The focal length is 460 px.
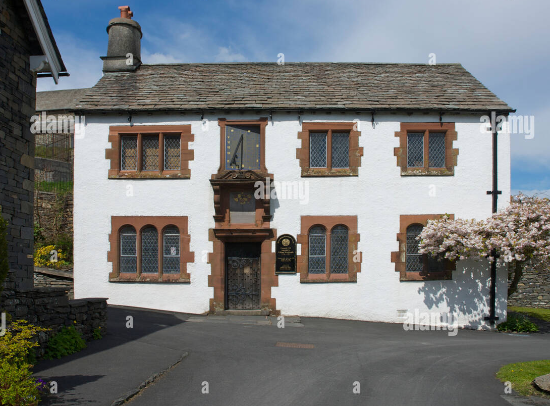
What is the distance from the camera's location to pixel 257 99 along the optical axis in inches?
651

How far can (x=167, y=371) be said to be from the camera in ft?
27.9

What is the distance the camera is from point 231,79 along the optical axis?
1829cm

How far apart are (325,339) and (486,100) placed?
34.7 ft

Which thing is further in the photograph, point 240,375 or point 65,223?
point 65,223

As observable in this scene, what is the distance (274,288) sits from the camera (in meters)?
15.7

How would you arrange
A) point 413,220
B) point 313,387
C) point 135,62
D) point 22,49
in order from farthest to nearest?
point 135,62, point 413,220, point 22,49, point 313,387

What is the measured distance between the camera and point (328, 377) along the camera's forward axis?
836cm

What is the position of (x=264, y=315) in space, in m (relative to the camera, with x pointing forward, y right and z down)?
(15.59, -0.35, 3.84)

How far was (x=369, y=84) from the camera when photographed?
58.7 ft

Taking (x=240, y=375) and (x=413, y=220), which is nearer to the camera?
(x=240, y=375)

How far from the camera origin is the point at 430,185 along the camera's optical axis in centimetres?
1585

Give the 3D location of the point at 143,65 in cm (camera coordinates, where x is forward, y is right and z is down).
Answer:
(1938, -548, -569)

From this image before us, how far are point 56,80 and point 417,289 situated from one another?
499 inches

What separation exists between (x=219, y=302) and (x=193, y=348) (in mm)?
5119

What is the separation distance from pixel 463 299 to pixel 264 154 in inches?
334

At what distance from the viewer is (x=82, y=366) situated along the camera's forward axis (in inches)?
330

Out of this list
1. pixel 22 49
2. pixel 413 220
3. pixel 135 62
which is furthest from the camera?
pixel 135 62

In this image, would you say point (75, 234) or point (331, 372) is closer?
point (331, 372)

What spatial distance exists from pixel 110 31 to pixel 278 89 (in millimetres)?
7681

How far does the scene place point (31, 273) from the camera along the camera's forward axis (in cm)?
1084

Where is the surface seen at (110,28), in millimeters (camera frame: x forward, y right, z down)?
(19220, -6748, -7180)

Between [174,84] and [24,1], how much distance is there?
747 centimetres
